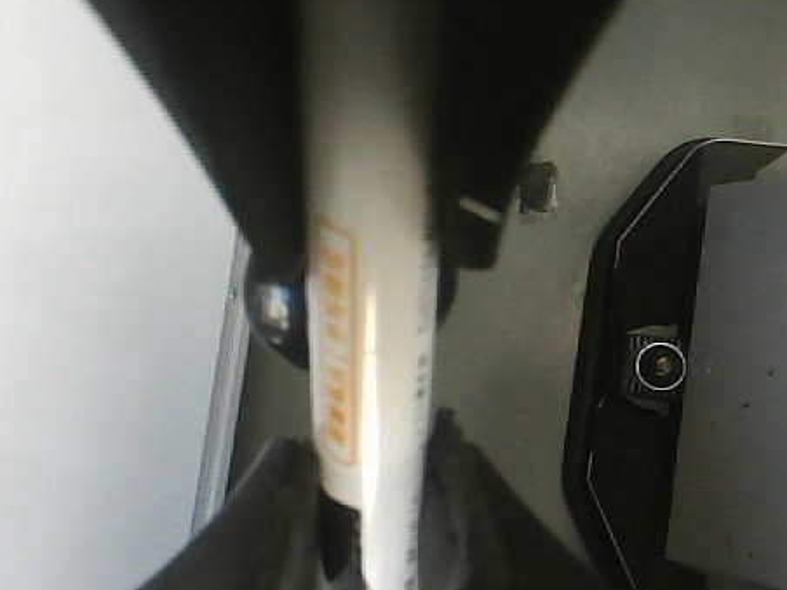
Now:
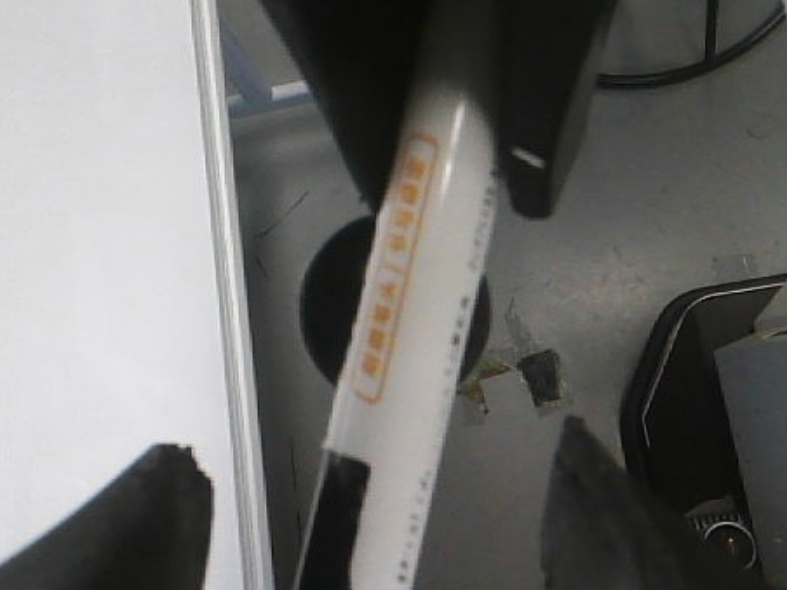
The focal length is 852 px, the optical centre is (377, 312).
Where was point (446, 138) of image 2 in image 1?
moved
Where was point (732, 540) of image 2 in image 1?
[665, 359]
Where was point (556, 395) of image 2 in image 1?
[543, 208]
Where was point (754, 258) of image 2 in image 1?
[772, 125]
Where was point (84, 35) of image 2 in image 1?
out of view
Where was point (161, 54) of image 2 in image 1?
out of view
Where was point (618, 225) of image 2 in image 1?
[656, 58]
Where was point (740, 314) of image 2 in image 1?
[745, 163]
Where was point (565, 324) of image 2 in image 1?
[572, 141]
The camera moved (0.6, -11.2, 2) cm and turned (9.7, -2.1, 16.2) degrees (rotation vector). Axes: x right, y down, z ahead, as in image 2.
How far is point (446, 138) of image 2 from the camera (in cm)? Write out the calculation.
Same point in image 1: it moved, so can't triangulate
Depth by eye ≈ 10.0 cm
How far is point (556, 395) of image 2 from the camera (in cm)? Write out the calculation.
Same point in image 1: (543, 208)
Lens distortion: small
With the camera's turn undone = (543, 208) rotated by (-9.7, 2.1, -16.2) degrees = (558, 304)
Disparity in y = 304 - 395 = -91 px
Pixels from centre = 304 - 312 = -8 px
Depth = (focal length × move down - pixels from centre × move ahead) / disparity = (852 × (-11.2) - (-8) × 2) / (-91) = (-9542.4 - (-16)) / (-91) = -9526.4 / (-91) = 104.7 cm
